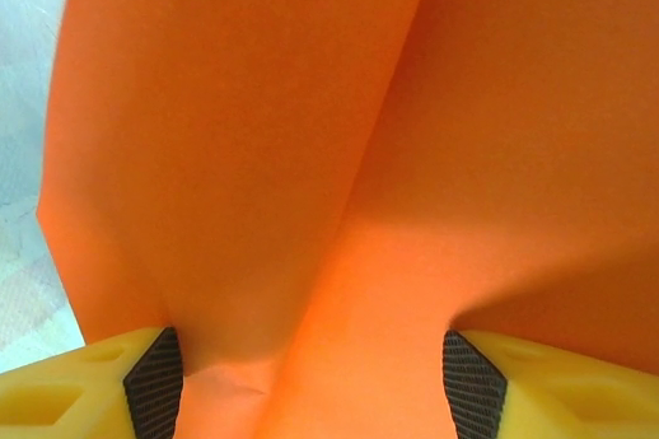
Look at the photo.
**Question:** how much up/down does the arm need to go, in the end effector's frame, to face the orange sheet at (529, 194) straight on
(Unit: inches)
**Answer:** 1.5 in up

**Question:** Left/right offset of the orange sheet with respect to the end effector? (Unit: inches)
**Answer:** 1.2 in to the right

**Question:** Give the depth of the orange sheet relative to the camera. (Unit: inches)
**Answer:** 2.7 in

